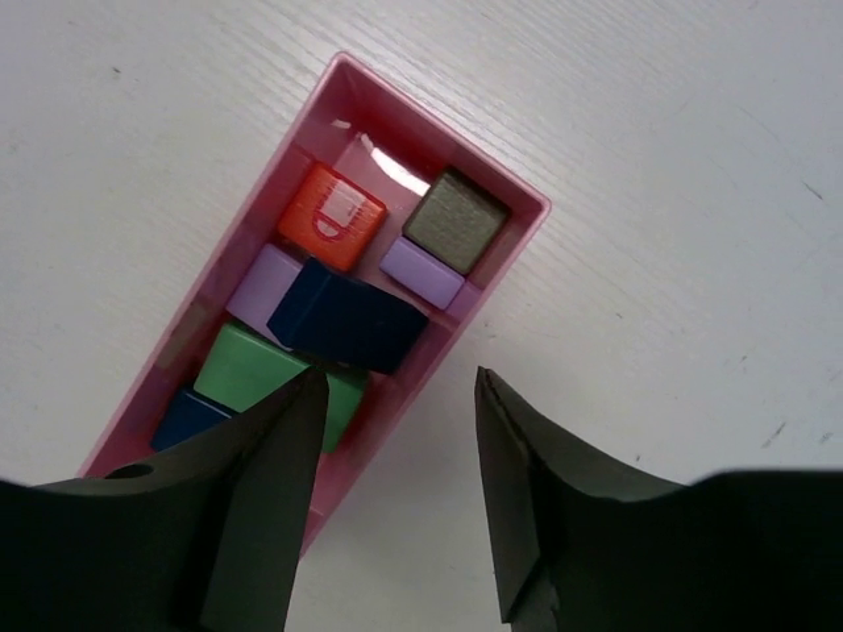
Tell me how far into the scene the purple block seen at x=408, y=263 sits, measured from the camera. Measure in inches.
7.3 inches
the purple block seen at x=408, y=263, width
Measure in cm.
1.4 centimetres
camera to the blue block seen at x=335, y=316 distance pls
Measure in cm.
17.6 centimetres
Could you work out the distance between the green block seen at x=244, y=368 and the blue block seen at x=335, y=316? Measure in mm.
45 millimetres
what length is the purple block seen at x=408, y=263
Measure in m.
0.028 metres
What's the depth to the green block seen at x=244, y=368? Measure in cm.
19.3 centimetres
